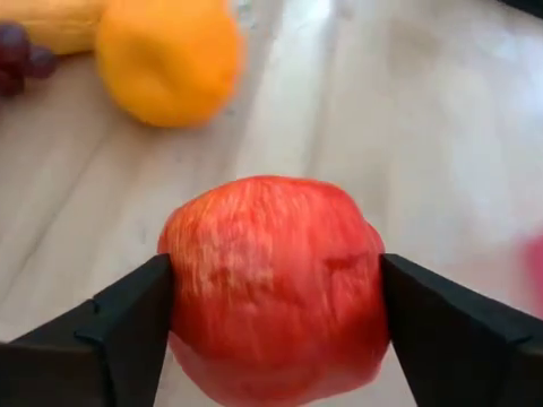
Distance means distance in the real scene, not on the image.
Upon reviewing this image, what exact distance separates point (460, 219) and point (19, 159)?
9.85 inches

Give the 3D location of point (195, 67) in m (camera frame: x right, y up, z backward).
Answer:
(-0.035, 0.062, -0.162)

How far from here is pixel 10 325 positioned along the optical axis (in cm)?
13.0

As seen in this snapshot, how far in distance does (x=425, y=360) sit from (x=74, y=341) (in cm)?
7.1

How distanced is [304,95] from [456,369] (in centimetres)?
20.7

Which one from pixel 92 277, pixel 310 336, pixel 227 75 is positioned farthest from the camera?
pixel 227 75

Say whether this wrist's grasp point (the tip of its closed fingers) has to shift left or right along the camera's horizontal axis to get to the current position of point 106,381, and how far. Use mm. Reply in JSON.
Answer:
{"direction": "left", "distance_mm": 29}

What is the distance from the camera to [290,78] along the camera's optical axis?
254 millimetres

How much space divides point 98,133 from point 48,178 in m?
0.04

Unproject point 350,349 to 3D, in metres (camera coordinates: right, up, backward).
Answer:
(0.019, -0.035, -0.089)

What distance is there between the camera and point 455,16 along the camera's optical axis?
38.3 centimetres

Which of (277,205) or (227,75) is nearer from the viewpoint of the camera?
(277,205)

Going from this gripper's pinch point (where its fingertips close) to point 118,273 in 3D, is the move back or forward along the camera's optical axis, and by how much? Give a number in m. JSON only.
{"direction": "forward", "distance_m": 0.042}

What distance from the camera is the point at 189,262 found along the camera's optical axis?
9.0 centimetres

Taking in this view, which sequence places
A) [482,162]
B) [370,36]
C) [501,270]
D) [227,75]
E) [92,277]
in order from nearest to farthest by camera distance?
[92,277], [227,75], [501,270], [482,162], [370,36]

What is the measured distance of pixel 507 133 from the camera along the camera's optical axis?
302 mm

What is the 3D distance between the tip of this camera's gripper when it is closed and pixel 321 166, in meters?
0.12

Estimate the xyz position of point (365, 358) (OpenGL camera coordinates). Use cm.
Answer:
(2.3, -3.9, -9.3)

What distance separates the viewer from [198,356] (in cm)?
8.7

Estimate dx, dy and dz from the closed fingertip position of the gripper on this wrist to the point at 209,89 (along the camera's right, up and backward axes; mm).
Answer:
(-31, 73, -63)

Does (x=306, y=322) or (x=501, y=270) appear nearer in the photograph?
(x=306, y=322)

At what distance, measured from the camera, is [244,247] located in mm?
89

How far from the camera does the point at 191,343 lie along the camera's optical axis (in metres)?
0.09

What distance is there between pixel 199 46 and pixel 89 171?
7.9 cm

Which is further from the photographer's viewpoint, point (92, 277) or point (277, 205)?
point (92, 277)

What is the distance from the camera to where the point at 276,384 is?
0.09 meters

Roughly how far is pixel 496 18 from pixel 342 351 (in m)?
0.46
